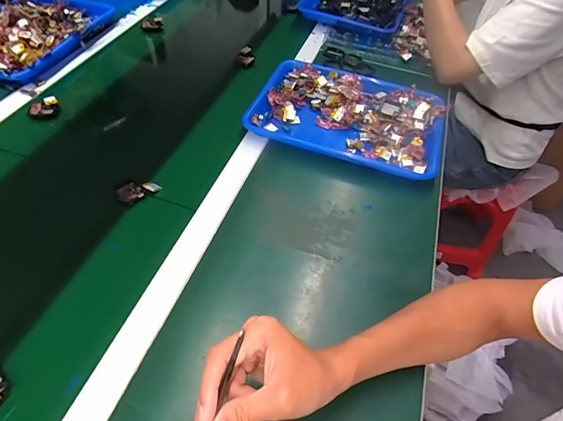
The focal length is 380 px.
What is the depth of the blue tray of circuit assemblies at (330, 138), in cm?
69.9
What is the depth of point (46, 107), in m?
0.659
